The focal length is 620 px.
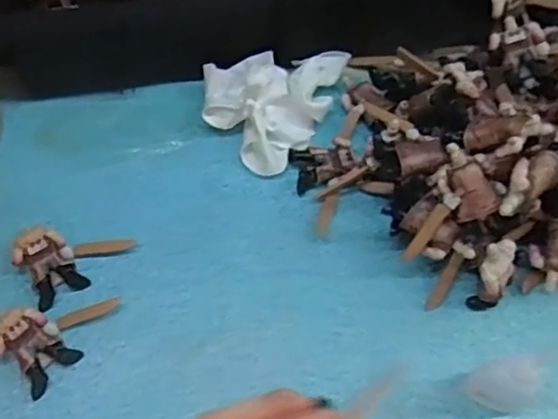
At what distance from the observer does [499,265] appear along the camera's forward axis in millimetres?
398

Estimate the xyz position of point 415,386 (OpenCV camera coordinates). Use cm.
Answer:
(8.6, 11.4, 40.7)

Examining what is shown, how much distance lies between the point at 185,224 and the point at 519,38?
27.0 cm

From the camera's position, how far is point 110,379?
1.279 feet

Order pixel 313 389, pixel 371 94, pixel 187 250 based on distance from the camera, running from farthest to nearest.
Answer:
pixel 371 94
pixel 187 250
pixel 313 389

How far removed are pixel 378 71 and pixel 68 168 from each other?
0.260 meters

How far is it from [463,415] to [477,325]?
6.2 cm

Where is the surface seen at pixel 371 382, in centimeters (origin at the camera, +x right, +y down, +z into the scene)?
(5.8, 11.1, 40.4)

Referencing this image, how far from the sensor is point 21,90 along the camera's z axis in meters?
0.489

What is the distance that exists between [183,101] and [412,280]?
0.225 meters

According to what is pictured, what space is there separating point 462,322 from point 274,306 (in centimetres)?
12.7

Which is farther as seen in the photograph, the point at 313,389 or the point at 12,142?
the point at 12,142

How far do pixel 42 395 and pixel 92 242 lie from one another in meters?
0.109

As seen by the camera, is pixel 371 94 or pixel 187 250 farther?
pixel 371 94

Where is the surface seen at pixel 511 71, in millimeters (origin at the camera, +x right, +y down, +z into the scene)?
(162, -97, 451)

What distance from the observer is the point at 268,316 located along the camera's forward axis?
1.380ft

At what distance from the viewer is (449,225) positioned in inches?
16.21

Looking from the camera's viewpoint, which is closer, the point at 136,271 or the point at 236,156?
the point at 136,271

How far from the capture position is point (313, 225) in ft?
1.490

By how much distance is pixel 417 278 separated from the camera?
1.460 feet

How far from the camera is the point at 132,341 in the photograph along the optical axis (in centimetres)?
40.3

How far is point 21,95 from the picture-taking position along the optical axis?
1.605ft

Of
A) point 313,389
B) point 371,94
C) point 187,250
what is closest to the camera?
point 313,389
